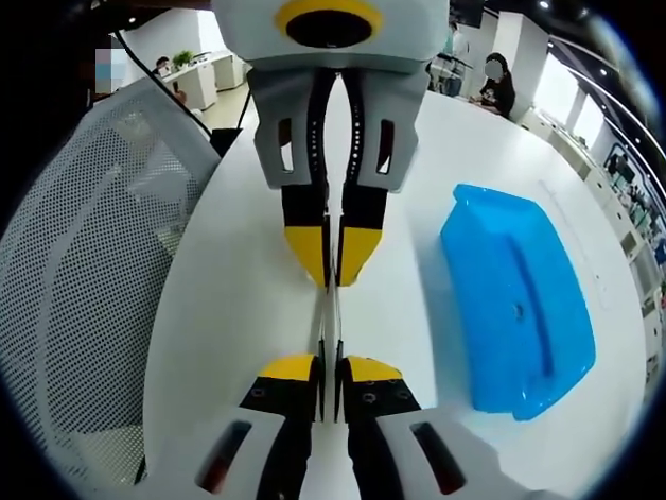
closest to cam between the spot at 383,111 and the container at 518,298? spot at 383,111
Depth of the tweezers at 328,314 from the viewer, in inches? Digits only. 5.6
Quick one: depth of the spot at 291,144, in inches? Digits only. 3.8
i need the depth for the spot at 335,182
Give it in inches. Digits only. 8.6
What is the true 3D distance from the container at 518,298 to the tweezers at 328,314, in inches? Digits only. 6.7
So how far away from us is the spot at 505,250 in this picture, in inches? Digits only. 7.0
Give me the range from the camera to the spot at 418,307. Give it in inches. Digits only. 5.7
